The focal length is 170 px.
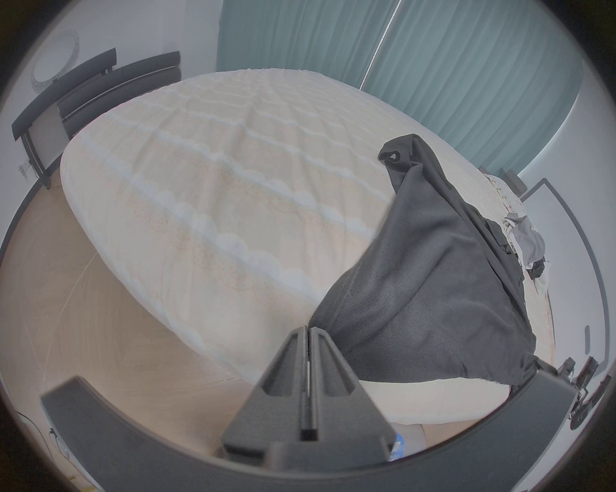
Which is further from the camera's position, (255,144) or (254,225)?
(255,144)

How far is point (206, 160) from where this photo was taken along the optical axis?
150 millimetres

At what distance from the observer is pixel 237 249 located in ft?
0.386

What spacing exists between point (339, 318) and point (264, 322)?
0.161 ft

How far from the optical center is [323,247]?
5.39 inches

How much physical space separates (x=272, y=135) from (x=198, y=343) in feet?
0.820

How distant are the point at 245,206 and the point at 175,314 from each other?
10.1cm

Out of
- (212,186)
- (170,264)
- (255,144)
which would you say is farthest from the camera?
(255,144)

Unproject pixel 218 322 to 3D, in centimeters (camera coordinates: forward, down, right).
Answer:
(9.5, 5.0, -5.8)

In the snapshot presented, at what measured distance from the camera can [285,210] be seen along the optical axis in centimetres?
14.6

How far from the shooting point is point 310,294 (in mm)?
116

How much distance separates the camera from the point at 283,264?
0.122 metres

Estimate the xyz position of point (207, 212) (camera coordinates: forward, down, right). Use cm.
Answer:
(12.4, -2.7, -8.2)

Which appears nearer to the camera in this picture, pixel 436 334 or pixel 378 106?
pixel 436 334

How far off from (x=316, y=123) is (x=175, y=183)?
247 mm

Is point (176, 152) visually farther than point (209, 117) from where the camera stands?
No

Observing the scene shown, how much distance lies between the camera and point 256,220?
0.134m

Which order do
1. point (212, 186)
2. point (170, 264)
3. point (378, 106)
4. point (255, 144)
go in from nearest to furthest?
point (170, 264) → point (212, 186) → point (255, 144) → point (378, 106)

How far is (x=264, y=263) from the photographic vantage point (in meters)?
0.118

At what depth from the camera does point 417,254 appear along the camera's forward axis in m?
0.142

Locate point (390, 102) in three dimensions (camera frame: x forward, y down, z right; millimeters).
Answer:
(1040, -1222, 708)

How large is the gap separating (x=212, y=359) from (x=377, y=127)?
21.43 inches

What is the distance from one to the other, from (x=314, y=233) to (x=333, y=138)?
0.198 m
